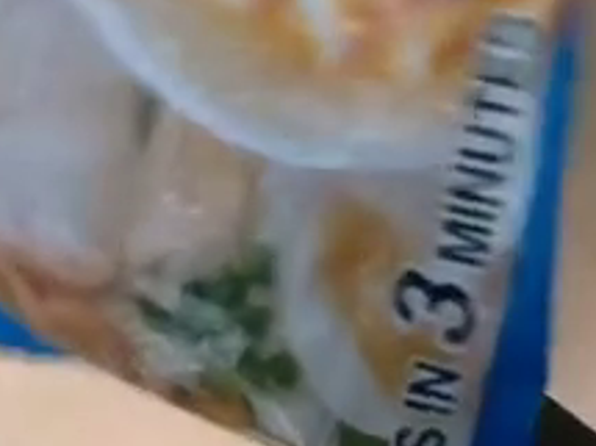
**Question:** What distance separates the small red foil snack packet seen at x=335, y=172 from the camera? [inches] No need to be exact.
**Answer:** no small red foil snack packet in this image

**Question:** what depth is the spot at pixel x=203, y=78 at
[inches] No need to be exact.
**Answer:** 3 inches

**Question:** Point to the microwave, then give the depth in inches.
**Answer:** no microwave visible

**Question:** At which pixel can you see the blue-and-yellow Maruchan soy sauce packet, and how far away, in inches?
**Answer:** x=192, y=59, 3 inches

